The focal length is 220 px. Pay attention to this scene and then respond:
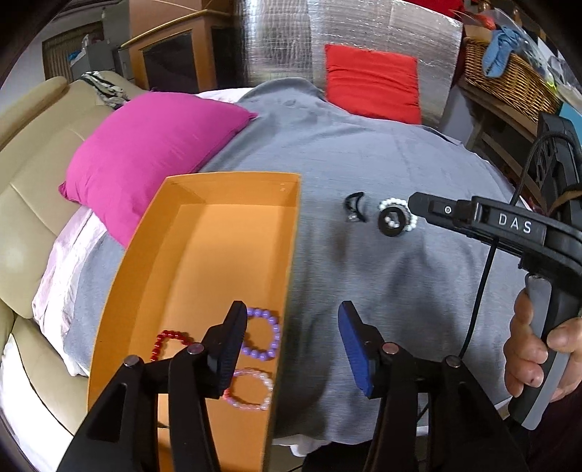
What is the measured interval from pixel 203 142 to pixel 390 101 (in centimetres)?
72.7

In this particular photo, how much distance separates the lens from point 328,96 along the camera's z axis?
27.73 inches

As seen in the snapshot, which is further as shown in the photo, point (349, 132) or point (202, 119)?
point (349, 132)

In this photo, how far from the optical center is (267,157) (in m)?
0.423

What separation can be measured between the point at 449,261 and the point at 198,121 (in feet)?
1.627

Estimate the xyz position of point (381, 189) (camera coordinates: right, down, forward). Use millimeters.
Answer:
(157, -105, 357)

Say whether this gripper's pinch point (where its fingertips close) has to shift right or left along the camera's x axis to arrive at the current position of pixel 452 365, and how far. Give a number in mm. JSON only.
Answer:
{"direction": "right", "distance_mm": 59}

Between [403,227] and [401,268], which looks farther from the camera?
[403,227]

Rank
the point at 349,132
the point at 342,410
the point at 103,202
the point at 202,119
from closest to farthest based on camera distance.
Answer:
1. the point at 342,410
2. the point at 103,202
3. the point at 202,119
4. the point at 349,132

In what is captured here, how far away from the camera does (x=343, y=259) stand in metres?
0.275

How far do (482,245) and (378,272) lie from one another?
226 mm

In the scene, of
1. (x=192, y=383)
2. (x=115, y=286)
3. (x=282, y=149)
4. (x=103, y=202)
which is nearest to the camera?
(x=192, y=383)

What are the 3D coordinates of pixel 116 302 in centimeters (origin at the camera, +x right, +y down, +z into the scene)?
(-20.2, 6.1, 19.6)

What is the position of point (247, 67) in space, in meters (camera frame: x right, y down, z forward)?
(-0.206, -0.862, 0.778)

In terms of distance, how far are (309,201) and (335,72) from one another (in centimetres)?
74.1

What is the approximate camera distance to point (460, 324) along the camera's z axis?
0.685 feet

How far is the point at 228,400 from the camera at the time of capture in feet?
0.592

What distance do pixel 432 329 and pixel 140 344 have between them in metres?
0.352

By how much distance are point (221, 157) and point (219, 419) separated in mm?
425

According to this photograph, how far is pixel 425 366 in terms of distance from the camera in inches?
2.50

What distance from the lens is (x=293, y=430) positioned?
16.8 cm

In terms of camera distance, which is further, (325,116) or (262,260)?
(325,116)

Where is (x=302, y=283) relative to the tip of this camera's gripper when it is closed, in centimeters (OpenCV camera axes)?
(1.3, 0.4, 12.5)

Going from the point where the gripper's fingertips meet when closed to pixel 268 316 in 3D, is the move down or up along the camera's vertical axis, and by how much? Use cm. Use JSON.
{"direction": "down", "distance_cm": 3.6}

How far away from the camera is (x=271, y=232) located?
29.3 centimetres

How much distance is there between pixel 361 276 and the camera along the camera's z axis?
0.258 m

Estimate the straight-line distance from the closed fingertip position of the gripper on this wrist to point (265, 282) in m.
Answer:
0.127
